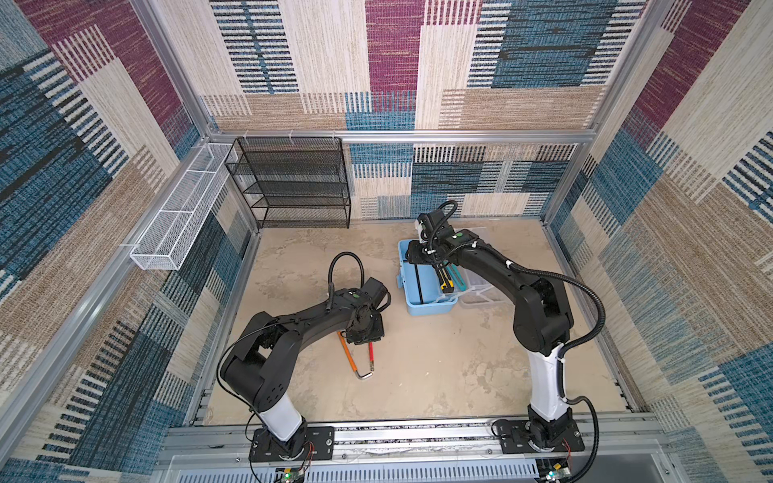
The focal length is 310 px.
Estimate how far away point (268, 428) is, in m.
0.641
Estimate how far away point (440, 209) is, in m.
0.764
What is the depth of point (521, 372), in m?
0.859
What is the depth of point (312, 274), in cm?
108.0
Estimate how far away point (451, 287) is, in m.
0.932
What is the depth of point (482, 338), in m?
0.925
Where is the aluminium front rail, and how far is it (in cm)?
(436, 452), 73.8 cm
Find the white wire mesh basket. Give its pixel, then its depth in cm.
(207, 174), 89.9 cm
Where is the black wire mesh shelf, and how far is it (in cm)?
(283, 182), 112.5 cm
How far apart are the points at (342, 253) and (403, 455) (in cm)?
52.5
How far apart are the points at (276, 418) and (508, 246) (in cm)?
93.8
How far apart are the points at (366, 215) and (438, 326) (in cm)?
54.4
